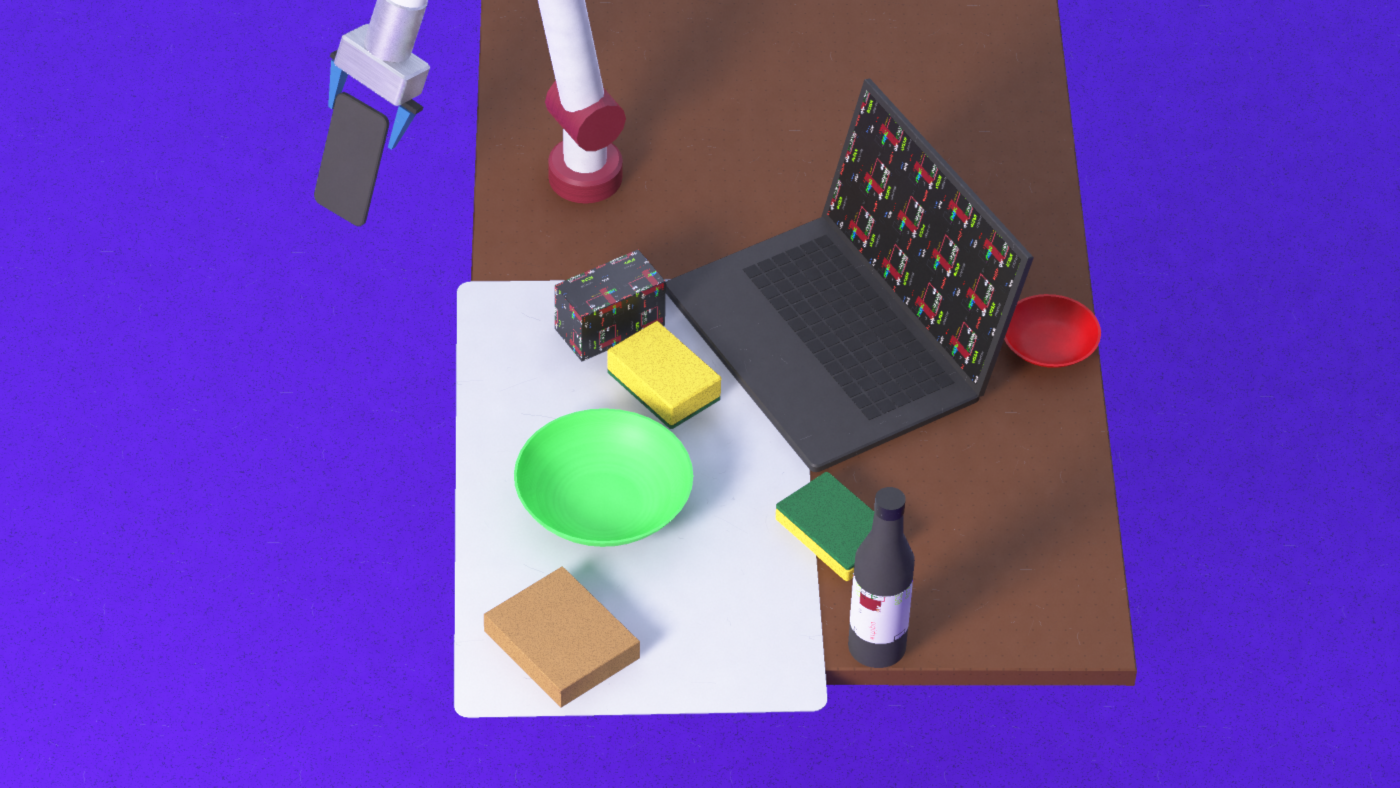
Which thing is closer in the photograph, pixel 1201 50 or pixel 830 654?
pixel 830 654

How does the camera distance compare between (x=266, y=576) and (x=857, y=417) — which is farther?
(x=266, y=576)

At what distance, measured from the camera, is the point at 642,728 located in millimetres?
4827

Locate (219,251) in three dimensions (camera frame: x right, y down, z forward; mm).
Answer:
(-690, -205, 5391)

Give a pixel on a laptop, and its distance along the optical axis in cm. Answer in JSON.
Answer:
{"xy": [865, 298], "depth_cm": 418.8}

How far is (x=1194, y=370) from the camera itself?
5.275 meters

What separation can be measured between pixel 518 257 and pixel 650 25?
16.56 inches

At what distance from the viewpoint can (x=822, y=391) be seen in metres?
4.093

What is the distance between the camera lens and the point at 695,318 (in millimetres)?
4163

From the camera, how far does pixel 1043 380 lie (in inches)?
162.57

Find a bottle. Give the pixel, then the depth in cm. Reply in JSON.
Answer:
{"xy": [882, 586], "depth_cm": 375.5}

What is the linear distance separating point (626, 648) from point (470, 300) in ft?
1.799

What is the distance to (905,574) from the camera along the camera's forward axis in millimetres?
3755

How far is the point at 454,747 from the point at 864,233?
0.997m

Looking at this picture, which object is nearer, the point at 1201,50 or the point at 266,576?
the point at 266,576

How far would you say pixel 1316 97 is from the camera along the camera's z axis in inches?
222.91

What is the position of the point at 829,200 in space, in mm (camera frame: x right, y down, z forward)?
(147, -219, 4258)

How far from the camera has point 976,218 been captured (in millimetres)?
4031

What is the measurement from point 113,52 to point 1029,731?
182.2 cm
